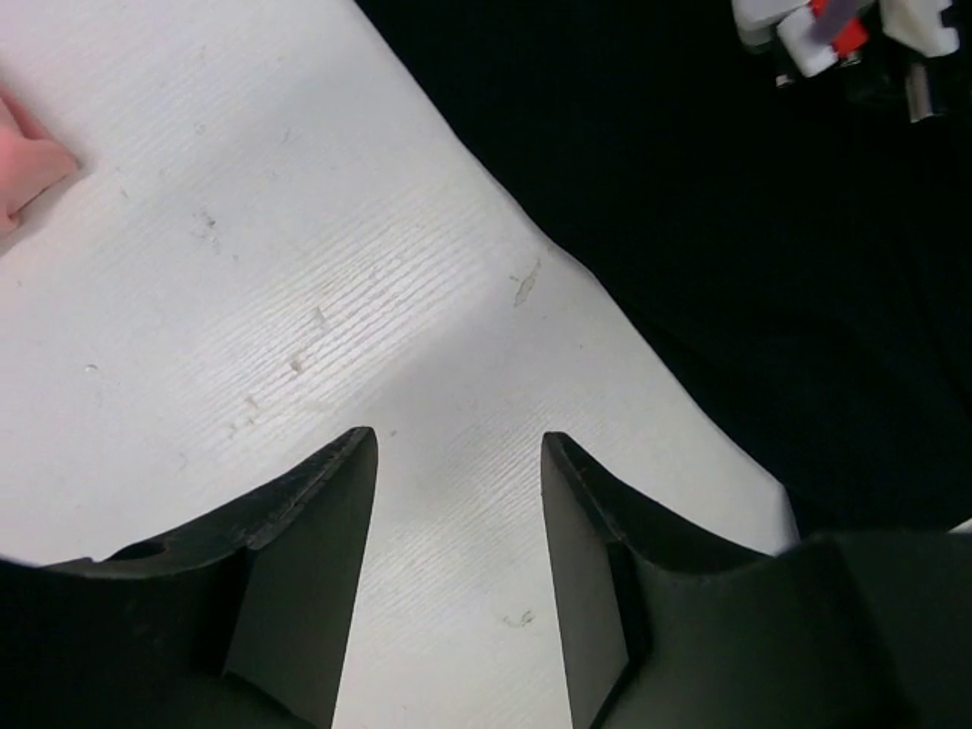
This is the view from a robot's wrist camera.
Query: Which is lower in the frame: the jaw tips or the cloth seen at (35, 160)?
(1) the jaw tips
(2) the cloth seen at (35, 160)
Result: 1
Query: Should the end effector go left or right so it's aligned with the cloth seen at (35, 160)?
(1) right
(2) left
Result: 2
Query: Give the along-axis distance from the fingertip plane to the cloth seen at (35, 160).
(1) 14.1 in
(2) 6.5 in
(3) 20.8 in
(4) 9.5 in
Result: 2
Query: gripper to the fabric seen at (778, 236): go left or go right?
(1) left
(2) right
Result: 2
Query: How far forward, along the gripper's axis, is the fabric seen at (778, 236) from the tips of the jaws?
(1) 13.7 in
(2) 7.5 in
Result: 2
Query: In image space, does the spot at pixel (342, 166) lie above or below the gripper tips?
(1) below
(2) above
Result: 2
